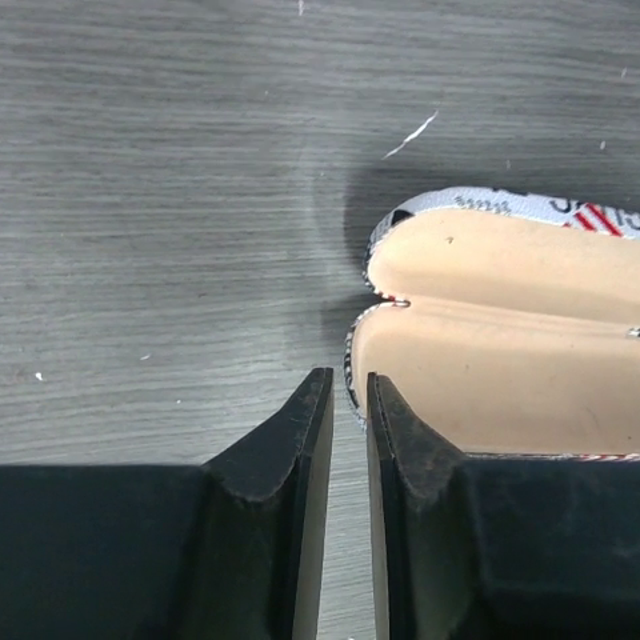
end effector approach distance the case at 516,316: 0.060 m.
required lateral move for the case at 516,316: Right.
